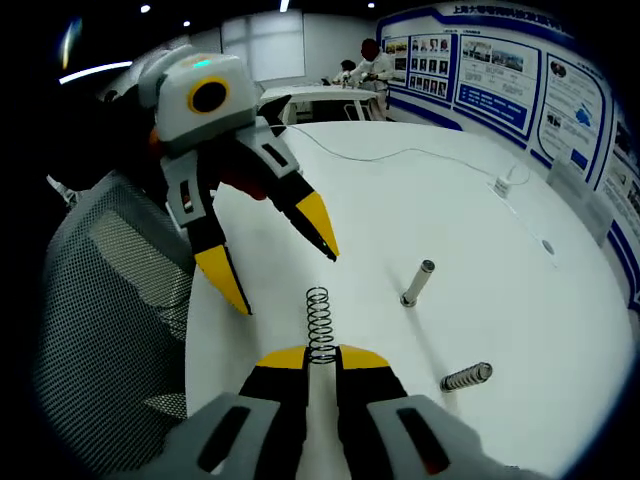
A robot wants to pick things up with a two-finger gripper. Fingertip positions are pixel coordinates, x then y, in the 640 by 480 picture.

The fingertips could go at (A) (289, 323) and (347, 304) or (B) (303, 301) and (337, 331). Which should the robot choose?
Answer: A

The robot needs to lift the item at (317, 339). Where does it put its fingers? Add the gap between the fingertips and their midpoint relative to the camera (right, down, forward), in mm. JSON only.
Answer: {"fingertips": [[295, 317], [343, 313]], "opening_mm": 44, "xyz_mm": [-4, 62, 184]}

